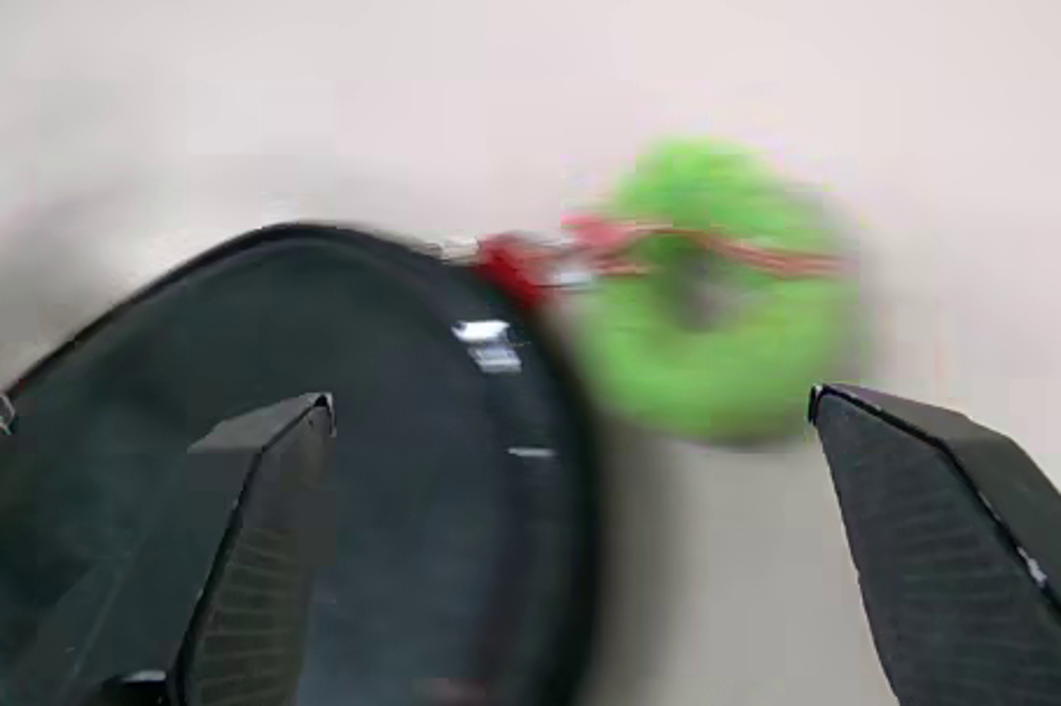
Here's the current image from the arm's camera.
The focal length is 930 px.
Please work out how wide the green plush charm is. Roughly is fine. Reply in plain English.
Answer: 4 centimeters wide.
